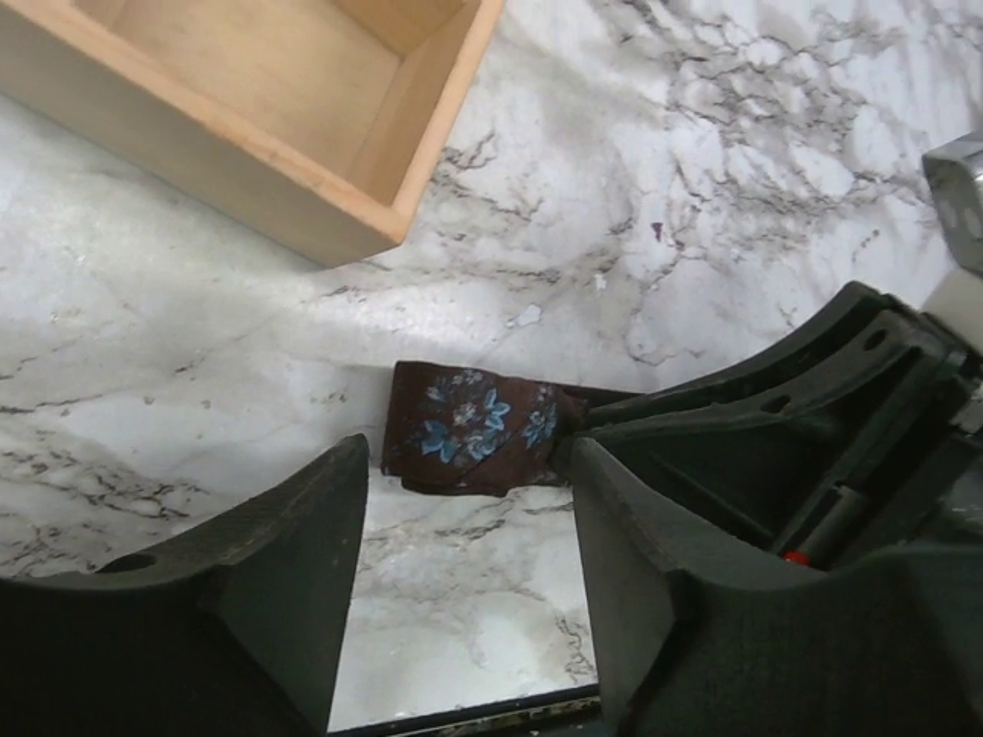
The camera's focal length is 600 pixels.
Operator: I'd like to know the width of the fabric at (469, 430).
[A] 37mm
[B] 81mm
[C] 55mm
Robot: [A]
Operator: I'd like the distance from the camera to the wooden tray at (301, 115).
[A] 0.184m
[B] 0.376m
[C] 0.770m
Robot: [A]
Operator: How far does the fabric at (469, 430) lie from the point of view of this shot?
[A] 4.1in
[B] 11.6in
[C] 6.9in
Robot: [C]
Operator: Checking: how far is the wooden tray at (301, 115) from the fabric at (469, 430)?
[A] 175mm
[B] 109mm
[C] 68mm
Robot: [B]
